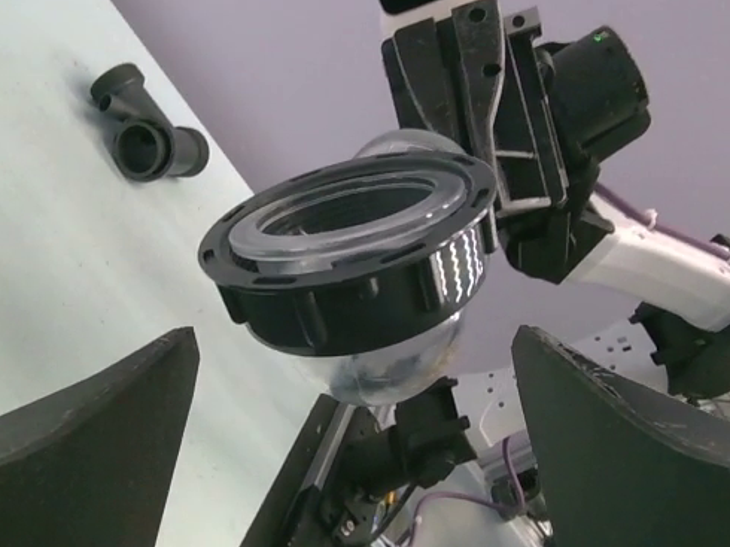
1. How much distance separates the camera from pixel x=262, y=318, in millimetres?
About 121 millimetres
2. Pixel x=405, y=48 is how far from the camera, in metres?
About 0.274 metres
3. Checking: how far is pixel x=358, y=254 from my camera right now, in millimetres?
About 116 millimetres
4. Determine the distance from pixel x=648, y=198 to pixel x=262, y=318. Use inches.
About 32.0 inches
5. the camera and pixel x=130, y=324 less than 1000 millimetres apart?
Yep
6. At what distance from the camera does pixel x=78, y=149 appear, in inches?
About 22.0 inches
